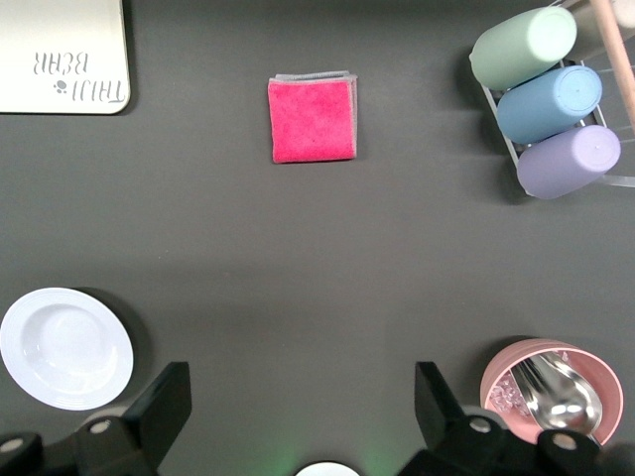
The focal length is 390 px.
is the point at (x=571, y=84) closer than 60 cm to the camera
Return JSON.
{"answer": true}
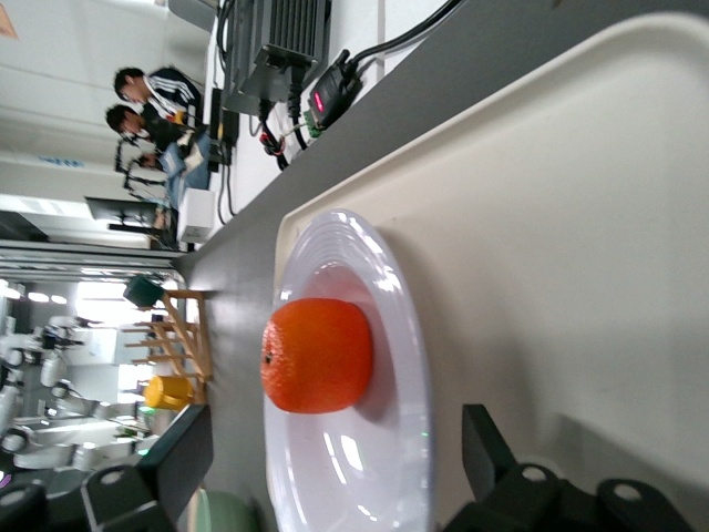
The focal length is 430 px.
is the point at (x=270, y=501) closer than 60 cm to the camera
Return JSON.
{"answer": true}
